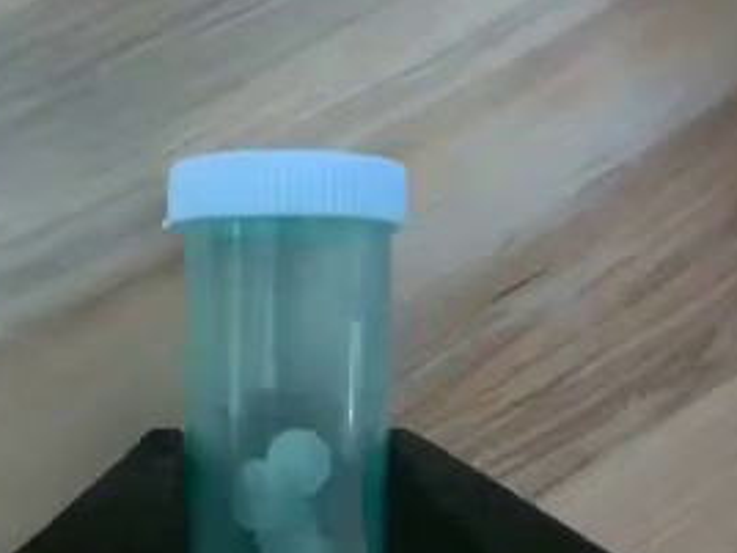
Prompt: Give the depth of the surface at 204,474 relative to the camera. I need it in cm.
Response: 9.7

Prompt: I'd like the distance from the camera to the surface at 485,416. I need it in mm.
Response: 122

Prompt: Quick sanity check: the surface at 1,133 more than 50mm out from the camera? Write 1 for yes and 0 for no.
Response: 1

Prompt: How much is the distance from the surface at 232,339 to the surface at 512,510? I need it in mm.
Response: 33

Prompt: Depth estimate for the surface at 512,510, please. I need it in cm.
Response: 8.6

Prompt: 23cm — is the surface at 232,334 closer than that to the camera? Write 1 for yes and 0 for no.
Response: 1

